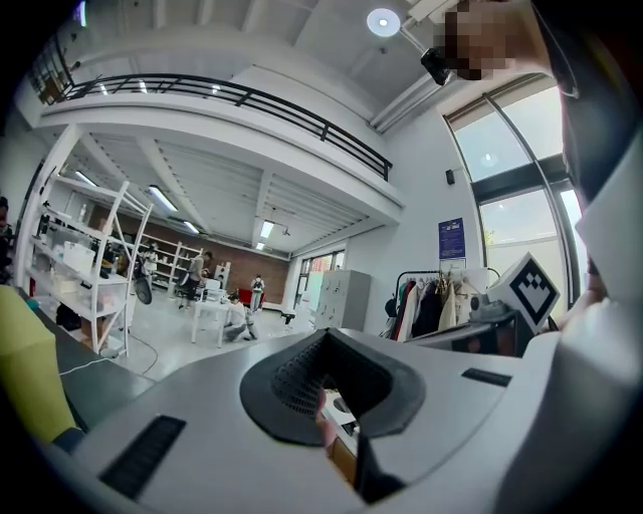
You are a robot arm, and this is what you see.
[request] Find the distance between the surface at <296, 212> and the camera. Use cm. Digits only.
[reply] 304.3
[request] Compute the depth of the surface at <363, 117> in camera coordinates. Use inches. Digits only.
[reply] 105.6
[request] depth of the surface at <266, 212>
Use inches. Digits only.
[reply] 127.5
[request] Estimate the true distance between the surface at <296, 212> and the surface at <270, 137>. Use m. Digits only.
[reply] 1.721
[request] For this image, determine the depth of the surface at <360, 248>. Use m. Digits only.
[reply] 2.908
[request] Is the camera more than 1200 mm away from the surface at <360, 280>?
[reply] Yes
